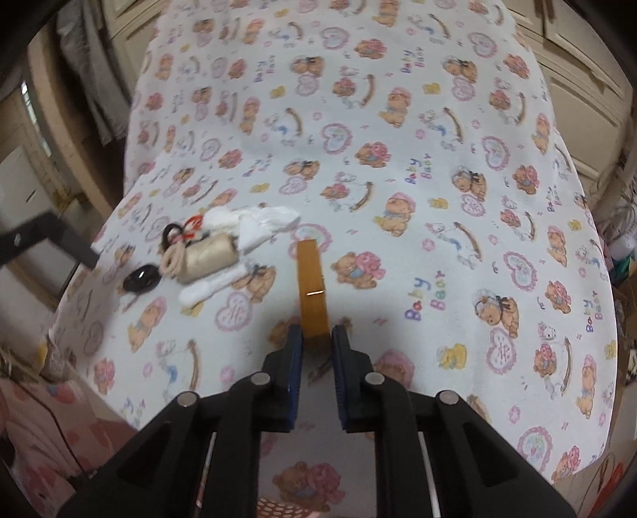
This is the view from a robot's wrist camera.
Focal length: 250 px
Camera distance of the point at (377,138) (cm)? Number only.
21
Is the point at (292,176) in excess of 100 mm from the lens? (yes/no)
yes
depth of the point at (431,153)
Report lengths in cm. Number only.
20
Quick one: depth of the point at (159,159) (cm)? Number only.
30
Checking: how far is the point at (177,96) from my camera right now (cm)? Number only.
26
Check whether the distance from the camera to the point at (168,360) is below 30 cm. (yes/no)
yes
